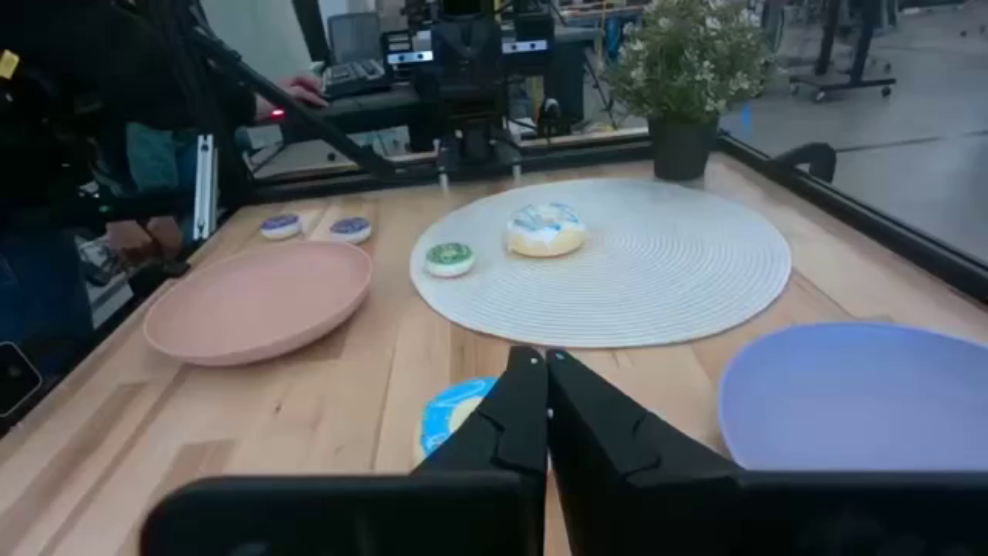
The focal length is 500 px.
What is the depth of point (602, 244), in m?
0.516
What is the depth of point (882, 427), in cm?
27.8
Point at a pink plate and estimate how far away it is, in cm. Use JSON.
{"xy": [266, 300], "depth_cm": 48.1}
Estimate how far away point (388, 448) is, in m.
0.309
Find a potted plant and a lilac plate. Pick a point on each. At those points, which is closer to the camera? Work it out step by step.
Potted plant: pixel (687, 70), depth ≈ 56.6 cm
Lilac plate: pixel (856, 396), depth ≈ 29.9 cm
Comparison: 29.9 < 56.6
Closer to the camera: lilac plate
